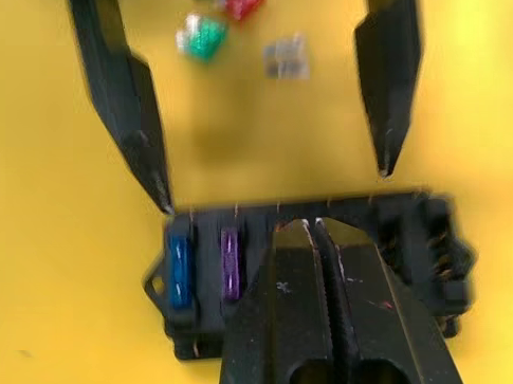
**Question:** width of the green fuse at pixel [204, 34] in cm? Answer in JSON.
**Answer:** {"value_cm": 1.7}

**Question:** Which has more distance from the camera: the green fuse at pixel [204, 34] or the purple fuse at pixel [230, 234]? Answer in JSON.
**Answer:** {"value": "green fuse"}

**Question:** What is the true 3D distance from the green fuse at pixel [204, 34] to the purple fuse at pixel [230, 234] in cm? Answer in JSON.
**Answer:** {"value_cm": 9.0}

